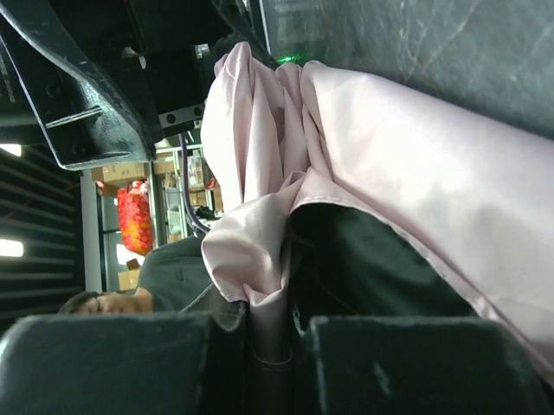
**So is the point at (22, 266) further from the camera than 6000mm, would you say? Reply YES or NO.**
NO

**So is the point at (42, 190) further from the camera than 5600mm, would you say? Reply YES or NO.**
NO

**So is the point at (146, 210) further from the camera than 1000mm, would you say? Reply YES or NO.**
YES

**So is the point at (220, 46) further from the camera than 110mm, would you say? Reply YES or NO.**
YES

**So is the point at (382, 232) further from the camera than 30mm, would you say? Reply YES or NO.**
YES

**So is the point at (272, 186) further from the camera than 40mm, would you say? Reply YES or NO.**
YES

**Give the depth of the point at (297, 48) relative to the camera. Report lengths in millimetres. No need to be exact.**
About 198mm

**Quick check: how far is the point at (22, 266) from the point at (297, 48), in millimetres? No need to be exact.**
About 3296mm

